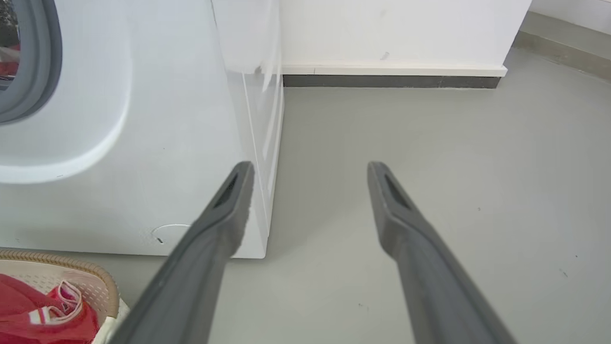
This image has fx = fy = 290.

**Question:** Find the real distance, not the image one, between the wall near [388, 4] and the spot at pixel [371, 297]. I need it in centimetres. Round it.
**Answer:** 69 cm.

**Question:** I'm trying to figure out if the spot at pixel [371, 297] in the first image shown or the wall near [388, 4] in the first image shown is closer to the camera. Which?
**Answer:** The spot at pixel [371, 297] in the first image shown.

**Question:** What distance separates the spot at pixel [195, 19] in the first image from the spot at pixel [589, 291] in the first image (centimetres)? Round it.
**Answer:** 71 cm.

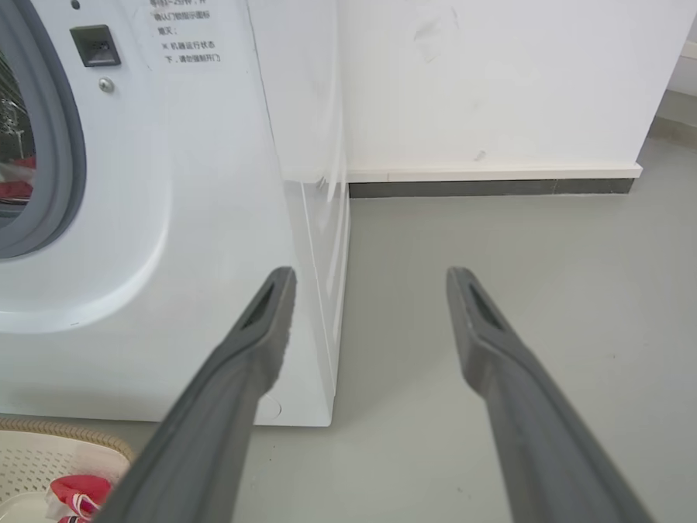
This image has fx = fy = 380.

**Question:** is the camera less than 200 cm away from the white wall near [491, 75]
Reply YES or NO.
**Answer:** YES.

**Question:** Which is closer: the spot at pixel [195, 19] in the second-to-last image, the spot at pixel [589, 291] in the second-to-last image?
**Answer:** The spot at pixel [195, 19] in the second-to-last image.

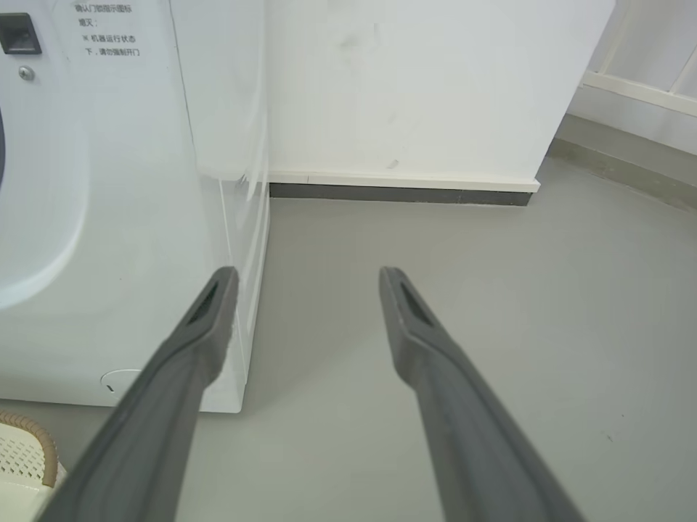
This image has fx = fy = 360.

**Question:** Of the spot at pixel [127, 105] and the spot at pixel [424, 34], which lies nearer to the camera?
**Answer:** The spot at pixel [127, 105].

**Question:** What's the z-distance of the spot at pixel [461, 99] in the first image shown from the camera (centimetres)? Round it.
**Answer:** 85 cm.

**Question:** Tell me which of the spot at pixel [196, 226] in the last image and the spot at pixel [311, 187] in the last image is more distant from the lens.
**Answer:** The spot at pixel [311, 187] in the last image.

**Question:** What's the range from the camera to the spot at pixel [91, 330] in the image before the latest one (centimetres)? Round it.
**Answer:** 38 cm.

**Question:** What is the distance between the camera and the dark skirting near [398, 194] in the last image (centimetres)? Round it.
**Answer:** 94 cm.

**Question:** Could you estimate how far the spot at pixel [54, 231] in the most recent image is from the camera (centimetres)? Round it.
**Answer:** 27 cm.

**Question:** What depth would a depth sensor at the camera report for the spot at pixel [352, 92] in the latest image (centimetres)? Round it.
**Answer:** 77 cm.

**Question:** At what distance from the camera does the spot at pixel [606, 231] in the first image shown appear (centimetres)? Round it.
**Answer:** 56 cm.

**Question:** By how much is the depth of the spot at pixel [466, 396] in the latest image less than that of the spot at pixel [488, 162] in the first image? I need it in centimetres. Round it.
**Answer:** 61 cm.

